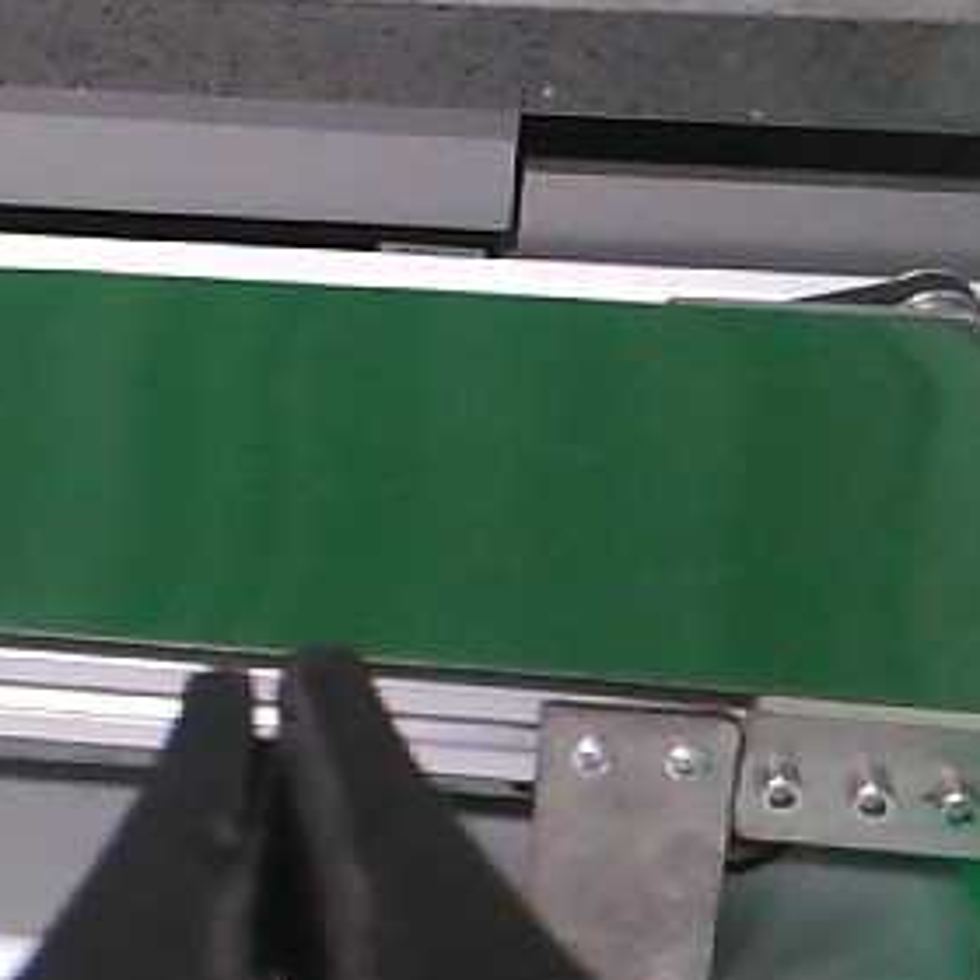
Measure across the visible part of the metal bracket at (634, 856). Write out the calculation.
Physical size ≈ 3.2 cm
Edges: (534, 845), (725, 866)
Size in pixels = √((725 − 534)² + (866 − 845)²) = 192 px
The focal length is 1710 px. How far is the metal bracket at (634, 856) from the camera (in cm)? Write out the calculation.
Depth = focal length × physical size ÷ size in pixels = 1710 × 3.2 ÷ 192 = 28.5 cm
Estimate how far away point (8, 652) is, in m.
0.303
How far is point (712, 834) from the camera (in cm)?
29.2
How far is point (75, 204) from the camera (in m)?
0.623
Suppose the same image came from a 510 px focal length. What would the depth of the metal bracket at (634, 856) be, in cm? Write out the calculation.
Depth = focal length × physical size ÷ size in pixels = 510 × 3.2 ÷ 192 = 8.5 cm
